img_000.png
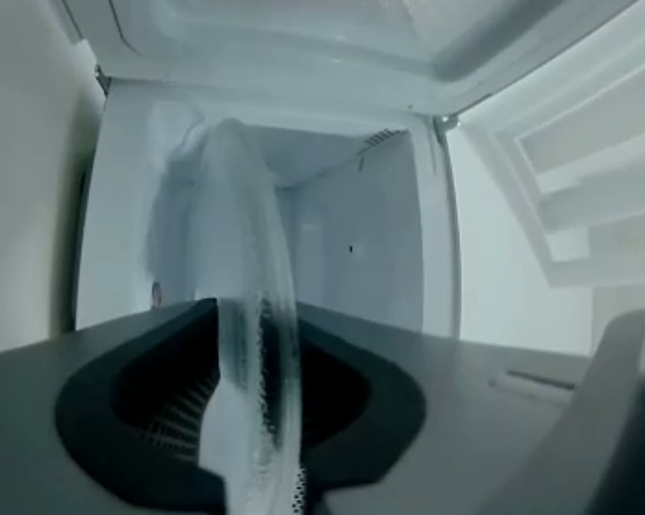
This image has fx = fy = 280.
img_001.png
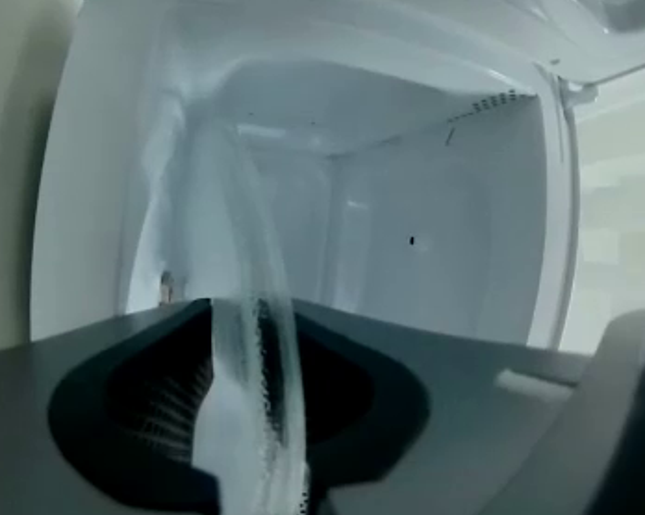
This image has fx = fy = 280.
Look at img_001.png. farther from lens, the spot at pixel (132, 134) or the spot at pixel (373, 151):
the spot at pixel (373, 151)
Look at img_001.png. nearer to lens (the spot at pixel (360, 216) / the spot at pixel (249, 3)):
the spot at pixel (249, 3)
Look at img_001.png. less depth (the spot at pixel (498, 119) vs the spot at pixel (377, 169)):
the spot at pixel (498, 119)
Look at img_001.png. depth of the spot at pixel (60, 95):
1.8 in
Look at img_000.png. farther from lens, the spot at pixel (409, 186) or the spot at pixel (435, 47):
the spot at pixel (409, 186)
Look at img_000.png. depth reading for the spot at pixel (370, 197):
9.8 in
